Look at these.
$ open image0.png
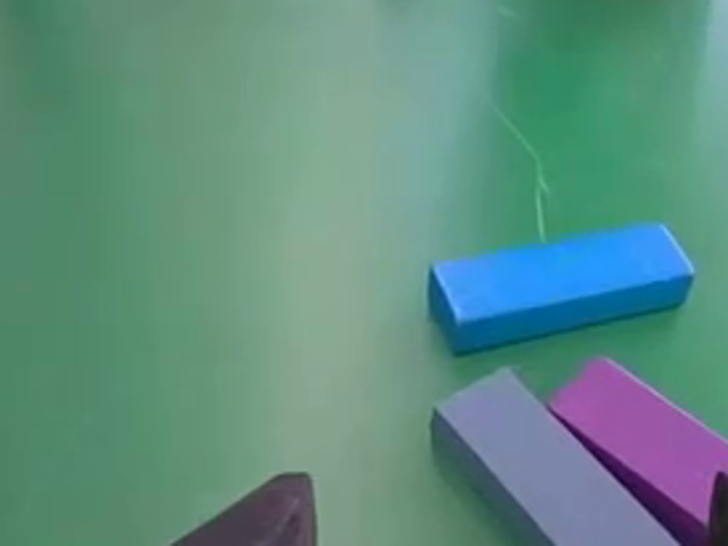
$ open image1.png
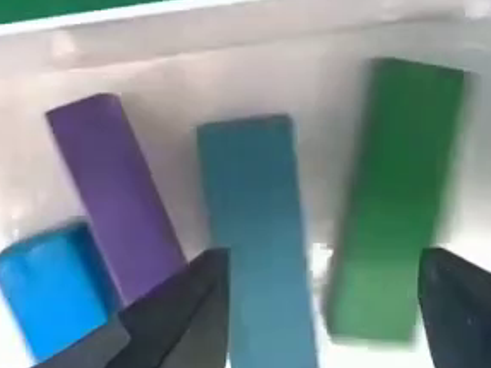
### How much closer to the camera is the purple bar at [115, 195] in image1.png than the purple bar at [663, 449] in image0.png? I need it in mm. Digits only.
79

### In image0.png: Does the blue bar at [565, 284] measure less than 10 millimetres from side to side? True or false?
false

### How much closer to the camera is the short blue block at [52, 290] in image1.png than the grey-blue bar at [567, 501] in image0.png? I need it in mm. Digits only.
58

